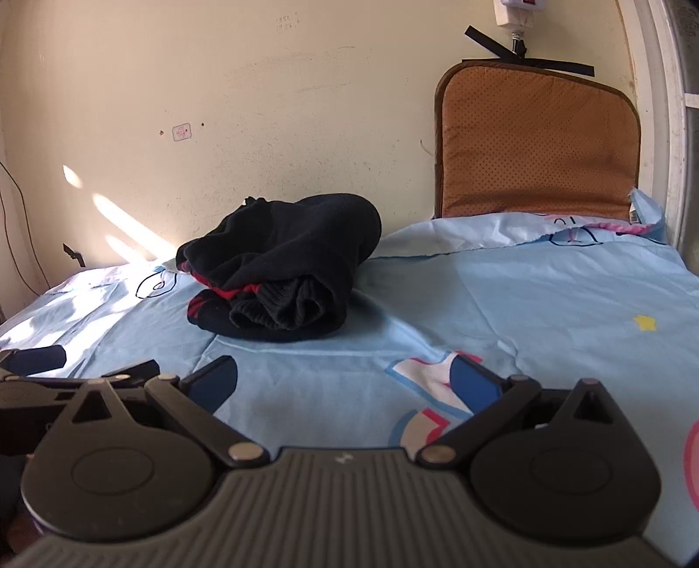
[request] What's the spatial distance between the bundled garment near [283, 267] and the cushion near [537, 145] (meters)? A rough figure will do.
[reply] 0.38 m
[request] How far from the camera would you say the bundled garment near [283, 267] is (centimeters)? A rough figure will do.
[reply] 24 cm
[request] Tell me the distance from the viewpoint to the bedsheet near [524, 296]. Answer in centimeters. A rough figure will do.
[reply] 26 cm
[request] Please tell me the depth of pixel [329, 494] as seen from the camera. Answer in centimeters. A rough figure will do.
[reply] 5 cm
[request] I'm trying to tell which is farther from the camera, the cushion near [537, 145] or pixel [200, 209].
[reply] pixel [200, 209]
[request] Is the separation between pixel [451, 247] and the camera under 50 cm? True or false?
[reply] true
